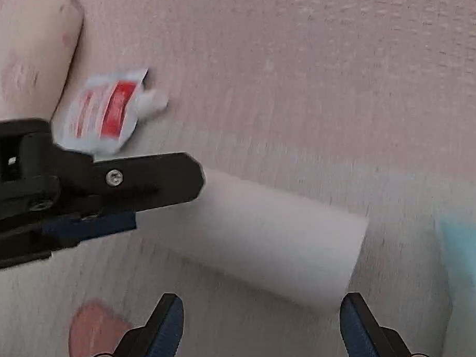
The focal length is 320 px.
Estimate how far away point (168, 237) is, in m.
0.139
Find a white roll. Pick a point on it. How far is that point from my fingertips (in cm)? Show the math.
Where the fingertips would meet: pixel (261, 304), depth: about 12.9 cm
White roll: pixel (296, 247), depth: about 12.4 cm
Forward = object depth - fingertip depth = 12.4 - 12.9 = -0.5 cm
Right of the fingertips: about 1.4 cm
Down from the fingertips: about -2.4 cm
Total distance = sqrt(forward^2 + right^2 + down^2) = sqrt((-0.5)^2 + 1.4^2 + (-2.4)^2) = 2.8 cm
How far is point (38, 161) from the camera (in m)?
0.078
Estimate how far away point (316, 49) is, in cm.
18.0
